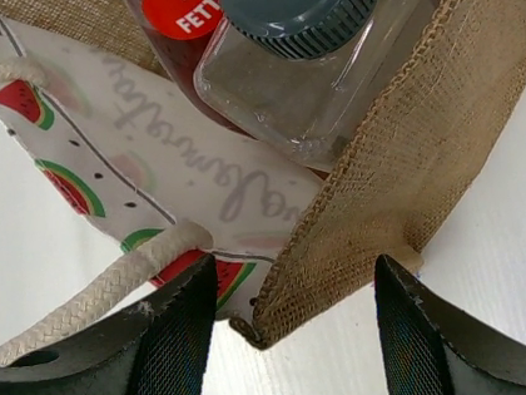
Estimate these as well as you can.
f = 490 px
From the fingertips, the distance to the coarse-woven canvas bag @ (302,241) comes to 1.9 centimetres.
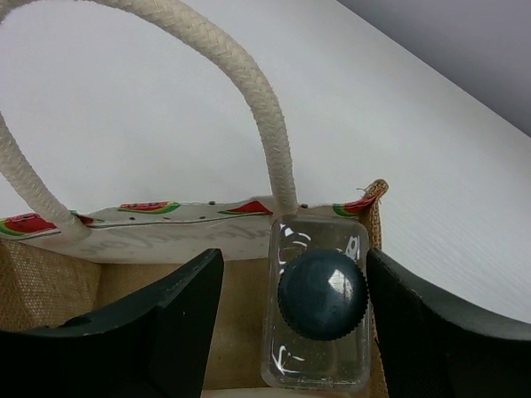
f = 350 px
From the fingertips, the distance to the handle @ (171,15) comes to 9.7 centimetres.
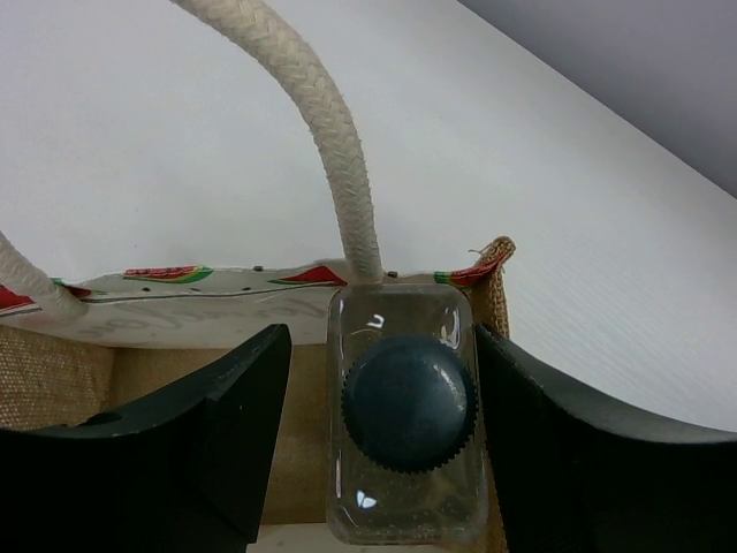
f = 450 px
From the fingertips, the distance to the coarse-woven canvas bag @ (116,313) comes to 11.6 centimetres.
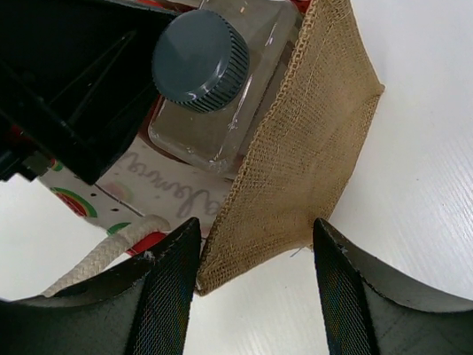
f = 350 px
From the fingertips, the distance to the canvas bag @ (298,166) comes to 4.9 centimetres.
